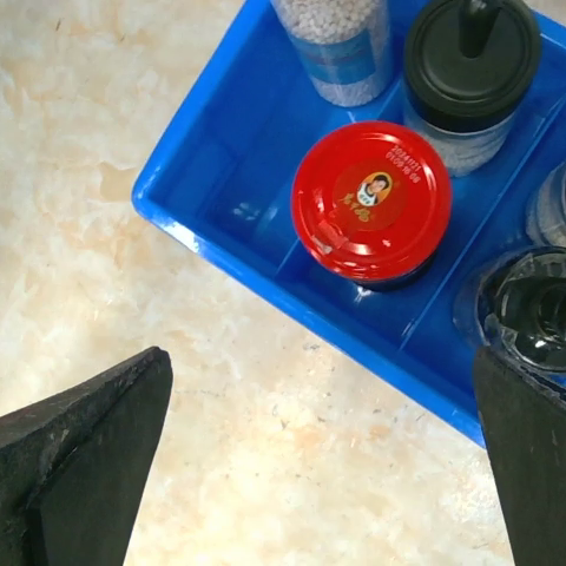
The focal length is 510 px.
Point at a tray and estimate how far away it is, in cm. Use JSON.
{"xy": [211, 191], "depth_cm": 34.7}
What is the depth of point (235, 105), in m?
0.308
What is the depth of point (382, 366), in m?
0.260
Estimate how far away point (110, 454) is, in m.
0.106
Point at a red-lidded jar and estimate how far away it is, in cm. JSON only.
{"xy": [370, 206], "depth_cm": 20.7}
